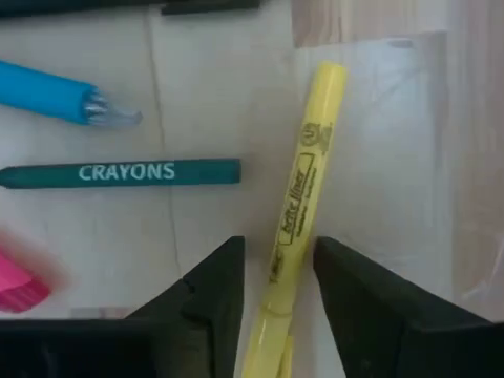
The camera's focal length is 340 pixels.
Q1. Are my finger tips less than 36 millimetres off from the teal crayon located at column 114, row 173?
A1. nope

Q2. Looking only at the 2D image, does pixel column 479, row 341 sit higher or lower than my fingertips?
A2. lower

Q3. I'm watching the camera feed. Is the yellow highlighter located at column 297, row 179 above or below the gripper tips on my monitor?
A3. above

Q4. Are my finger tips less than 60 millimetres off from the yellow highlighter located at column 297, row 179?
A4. yep

